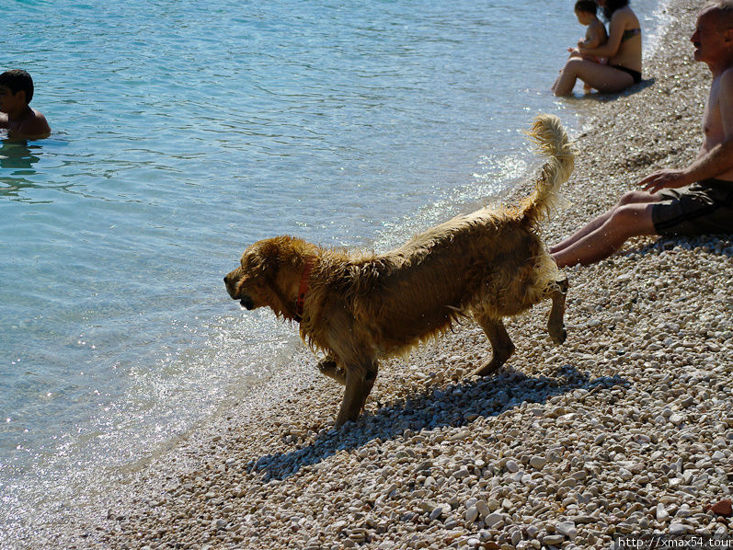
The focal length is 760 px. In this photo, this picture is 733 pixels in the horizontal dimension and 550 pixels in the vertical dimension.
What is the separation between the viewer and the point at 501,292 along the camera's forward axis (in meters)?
4.77

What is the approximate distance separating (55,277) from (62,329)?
3.66ft

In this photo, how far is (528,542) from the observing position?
306 centimetres

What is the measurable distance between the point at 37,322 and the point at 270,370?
7.29 ft

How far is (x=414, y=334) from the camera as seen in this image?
489cm

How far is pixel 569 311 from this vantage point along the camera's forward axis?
5613 mm

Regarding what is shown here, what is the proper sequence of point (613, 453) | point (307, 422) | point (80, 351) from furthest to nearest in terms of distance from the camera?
1. point (80, 351)
2. point (307, 422)
3. point (613, 453)

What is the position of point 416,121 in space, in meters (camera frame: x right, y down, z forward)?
(0.87, -2.68, 13.19)

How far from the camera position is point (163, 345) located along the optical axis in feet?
21.3

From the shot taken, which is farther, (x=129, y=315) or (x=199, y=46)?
(x=199, y=46)

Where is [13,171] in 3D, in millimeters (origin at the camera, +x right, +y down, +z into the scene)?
(-4841, -1419, 10367)

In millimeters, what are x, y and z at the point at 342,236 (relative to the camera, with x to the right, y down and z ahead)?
(-272, -434, 8587)

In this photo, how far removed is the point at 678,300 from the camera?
529 cm

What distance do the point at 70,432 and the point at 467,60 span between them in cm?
1455

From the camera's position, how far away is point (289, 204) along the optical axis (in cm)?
952

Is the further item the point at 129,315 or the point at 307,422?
the point at 129,315

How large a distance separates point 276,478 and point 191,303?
3080 mm

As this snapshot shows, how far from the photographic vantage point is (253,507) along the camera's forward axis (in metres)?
4.17

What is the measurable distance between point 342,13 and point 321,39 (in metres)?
3.54

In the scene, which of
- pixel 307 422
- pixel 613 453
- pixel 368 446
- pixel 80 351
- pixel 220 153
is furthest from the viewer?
pixel 220 153

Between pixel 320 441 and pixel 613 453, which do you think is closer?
pixel 613 453

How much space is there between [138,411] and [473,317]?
261 cm

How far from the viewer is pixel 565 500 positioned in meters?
3.26
